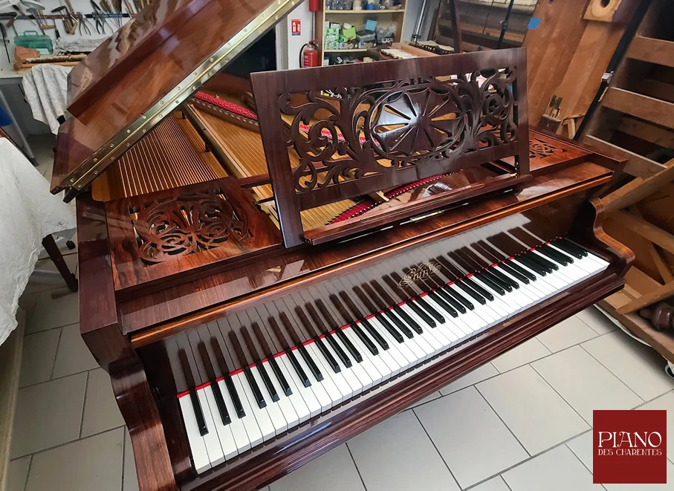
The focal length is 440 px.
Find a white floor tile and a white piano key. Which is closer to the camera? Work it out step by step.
White floor tile: pixel (531, 408), depth ≈ 151.9 cm
White piano key: pixel (194, 436), depth ≈ 81.6 cm
Compare the depths: 81.6 < 151.9
Closer: white piano key
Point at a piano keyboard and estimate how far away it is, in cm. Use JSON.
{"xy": [358, 342], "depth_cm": 99.8}
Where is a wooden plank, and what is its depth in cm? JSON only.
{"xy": [631, 157], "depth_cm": 164.5}
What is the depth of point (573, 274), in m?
1.234
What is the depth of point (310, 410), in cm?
87.7
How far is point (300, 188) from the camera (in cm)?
84.2
